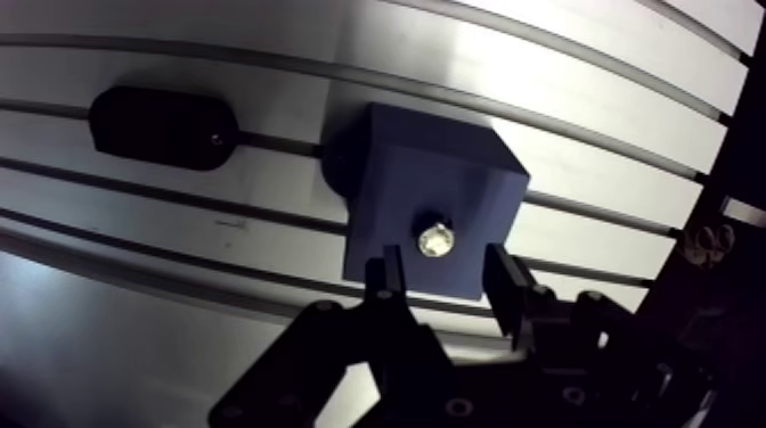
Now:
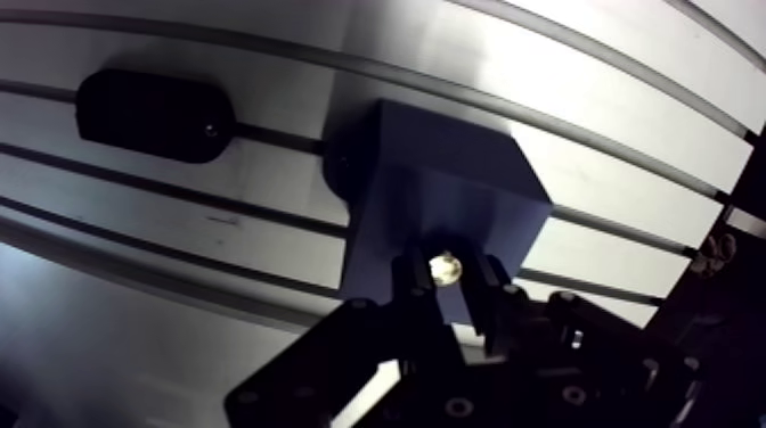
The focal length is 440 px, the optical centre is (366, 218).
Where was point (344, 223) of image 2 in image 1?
[344, 221]
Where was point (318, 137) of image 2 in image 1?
[317, 141]
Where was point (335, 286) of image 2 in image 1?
[338, 281]
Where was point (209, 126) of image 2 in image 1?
[215, 136]
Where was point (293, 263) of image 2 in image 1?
[297, 261]
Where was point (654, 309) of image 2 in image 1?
[645, 290]
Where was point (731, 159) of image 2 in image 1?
[706, 142]
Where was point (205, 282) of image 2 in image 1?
[215, 285]
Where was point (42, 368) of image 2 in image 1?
[57, 380]
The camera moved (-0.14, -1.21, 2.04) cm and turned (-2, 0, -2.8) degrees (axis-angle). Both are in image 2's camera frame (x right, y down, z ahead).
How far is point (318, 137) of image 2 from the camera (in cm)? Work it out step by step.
Same point in image 1: (317, 141)
Lens distortion: small
Corrected for the turn = (317, 141) rotated by (2, 0, 2.8) degrees = (321, 123)
Disparity in y = 123 - 137 = -14 px
Pixels from centre = 123 - 218 = -95 px
Depth = (focal length · move down - pixels from centre · move ahead) / disparity = (440 · (-1.21) - (-95) · 2.04) / (-14) = (-532.4 - (-193.8)) / (-14) = -338.6 / (-14) = 24.2 cm
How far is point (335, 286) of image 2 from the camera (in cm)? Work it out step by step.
Same point in image 1: (338, 281)
Lens distortion: small
Corrected for the turn = (338, 281) rotated by (2, 0, 2.8) degrees = (335, 264)
Disparity in y = 264 - 286 = -22 px
Pixels from centre = 264 - 218 = 46 px
Depth = (focal length · move down - pixels from centre · move ahead) / disparity = (440 · (-1.21) - 46 · 2.04) / (-22) = (-532.4 - 93.84) / (-22) = -626.24 / (-22) = 28.5 cm
